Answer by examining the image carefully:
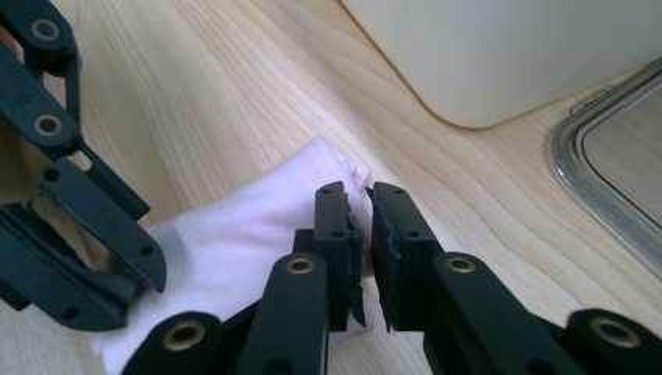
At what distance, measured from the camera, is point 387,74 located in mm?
180

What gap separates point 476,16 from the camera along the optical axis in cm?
11.9

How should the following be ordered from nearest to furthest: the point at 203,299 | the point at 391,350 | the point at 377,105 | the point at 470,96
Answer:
the point at 203,299 → the point at 391,350 → the point at 470,96 → the point at 377,105

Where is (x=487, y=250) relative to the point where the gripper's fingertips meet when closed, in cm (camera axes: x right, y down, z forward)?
(5.4, 1.7, 2.3)

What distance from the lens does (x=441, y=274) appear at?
6.5 centimetres

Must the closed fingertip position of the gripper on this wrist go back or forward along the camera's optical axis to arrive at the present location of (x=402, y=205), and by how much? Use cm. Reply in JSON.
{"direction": "back", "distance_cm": 2.7}

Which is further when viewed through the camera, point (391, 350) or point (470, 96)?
point (470, 96)

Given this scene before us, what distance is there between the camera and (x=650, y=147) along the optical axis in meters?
0.17

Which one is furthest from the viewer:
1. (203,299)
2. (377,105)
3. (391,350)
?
(377,105)

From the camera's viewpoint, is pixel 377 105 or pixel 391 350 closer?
pixel 391 350

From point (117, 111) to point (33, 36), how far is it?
7.5cm

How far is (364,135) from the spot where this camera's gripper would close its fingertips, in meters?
0.06

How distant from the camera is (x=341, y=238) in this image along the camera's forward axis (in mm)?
72

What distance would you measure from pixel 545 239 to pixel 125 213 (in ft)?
0.50

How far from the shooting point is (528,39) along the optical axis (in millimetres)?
116

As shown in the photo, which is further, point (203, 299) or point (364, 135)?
point (364, 135)

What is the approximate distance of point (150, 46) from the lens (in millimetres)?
172

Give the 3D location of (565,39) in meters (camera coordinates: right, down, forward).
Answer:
(0.085, -0.054, 0.121)

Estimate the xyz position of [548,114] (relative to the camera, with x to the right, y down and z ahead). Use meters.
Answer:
(0.116, -0.039, 0.177)

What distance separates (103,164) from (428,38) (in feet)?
0.43

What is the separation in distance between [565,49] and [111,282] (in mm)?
170

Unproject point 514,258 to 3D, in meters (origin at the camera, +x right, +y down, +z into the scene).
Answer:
(0.074, 0.028, 0.134)

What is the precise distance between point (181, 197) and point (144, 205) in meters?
0.04

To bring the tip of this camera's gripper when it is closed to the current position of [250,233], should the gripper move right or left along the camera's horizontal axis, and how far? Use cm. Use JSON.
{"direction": "left", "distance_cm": 3.0}

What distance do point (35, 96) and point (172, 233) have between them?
0.05m

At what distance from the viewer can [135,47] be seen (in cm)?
17.0

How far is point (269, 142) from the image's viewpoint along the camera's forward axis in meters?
0.15
